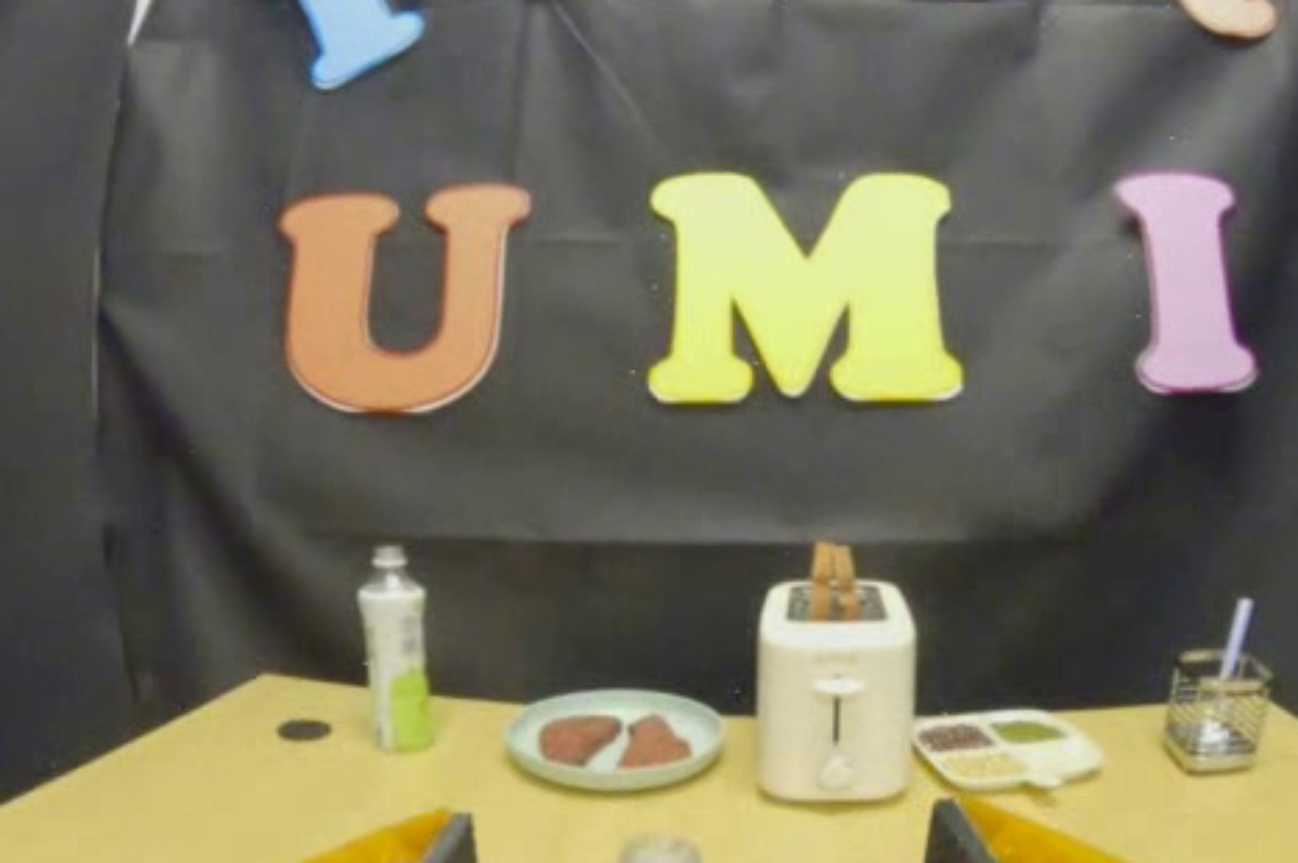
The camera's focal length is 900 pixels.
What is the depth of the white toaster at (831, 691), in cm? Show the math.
Actual size ≈ 12.1 cm
Edges: (759, 691), (912, 691)
Size in pixels = 912 − 759 = 153 px
Distance = focal length × actual size ÷ size in pixels = 900 × 12.1 ÷ 153 = 71.2 cm
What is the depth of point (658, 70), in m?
1.002
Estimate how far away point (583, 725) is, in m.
0.804
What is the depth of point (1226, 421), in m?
0.913
